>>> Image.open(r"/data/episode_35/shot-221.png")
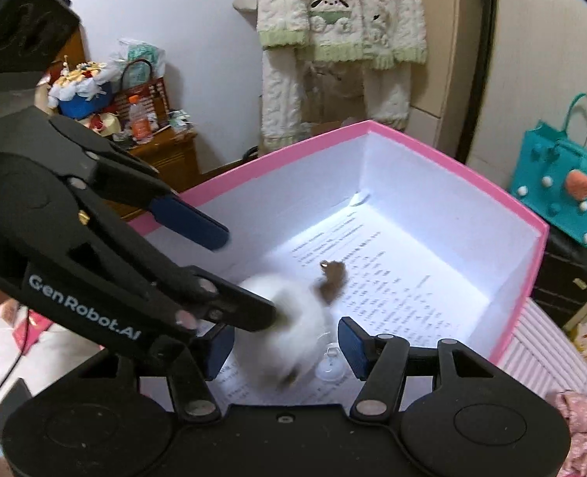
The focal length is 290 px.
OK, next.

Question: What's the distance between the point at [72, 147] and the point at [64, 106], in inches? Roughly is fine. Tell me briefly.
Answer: roughly 39 in

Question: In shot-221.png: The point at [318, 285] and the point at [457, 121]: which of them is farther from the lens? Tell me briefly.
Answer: The point at [457, 121].

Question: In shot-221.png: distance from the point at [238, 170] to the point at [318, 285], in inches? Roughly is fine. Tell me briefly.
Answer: Roughly 5 in in a straight line.

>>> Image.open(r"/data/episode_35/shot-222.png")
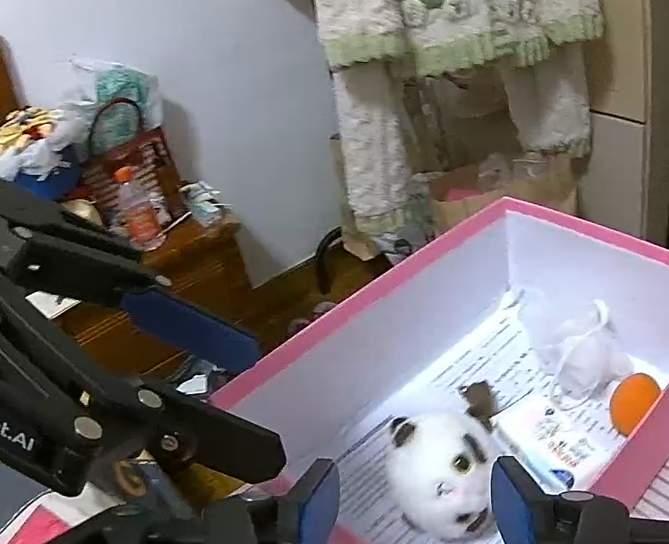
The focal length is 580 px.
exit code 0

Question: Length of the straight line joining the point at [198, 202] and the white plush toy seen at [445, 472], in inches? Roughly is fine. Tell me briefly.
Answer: I get 40 in.

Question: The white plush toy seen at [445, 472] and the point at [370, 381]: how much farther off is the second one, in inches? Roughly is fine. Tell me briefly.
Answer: Looks like 5 in.

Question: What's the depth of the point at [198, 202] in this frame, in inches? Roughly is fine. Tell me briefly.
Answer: Its depth is about 48 in.

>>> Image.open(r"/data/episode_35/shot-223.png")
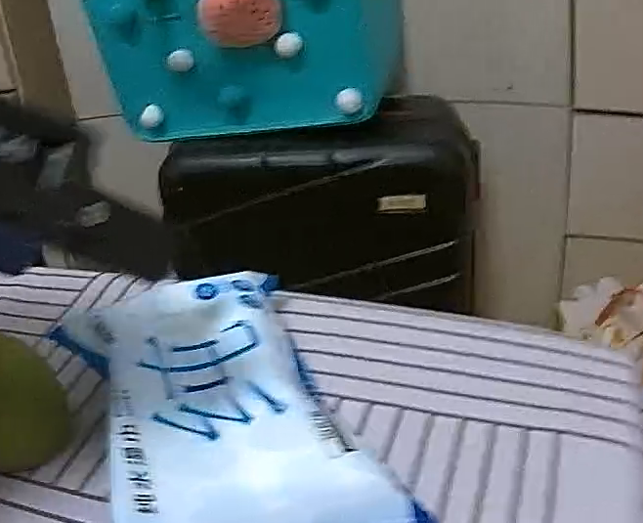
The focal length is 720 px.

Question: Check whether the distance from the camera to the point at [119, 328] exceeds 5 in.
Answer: Yes.

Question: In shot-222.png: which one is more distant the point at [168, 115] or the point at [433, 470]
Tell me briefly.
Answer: The point at [168, 115], I'd say.

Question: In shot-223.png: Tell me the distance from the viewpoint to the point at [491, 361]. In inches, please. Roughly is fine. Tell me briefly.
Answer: 10 in from the camera.

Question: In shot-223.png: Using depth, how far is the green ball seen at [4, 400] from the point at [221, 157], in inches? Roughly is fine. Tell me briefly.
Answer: Best guess: 25 in.

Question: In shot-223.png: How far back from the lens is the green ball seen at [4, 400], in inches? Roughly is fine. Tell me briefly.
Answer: Looks like 8 in.

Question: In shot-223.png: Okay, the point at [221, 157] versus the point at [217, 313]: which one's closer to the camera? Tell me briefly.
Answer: That's the point at [217, 313].

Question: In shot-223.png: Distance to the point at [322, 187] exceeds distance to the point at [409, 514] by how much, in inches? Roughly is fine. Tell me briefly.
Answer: That's about 24 in.

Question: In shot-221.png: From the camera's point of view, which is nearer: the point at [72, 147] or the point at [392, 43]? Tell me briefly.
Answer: The nearer one is the point at [72, 147].

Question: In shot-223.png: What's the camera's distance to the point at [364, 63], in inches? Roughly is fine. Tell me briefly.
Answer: That's 30 in.

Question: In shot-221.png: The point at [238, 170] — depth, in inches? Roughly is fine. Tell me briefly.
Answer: 8 in, roughly.

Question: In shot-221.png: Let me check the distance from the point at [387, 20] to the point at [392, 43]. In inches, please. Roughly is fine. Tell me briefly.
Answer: The distance is about 3 in.

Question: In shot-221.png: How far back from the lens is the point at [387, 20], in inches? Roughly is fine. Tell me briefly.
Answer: About 27 in.

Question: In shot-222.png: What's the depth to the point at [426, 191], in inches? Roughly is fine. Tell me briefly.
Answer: 52 in or so.

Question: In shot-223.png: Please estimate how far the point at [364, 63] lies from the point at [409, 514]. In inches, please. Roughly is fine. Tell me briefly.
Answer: That's roughly 25 in.

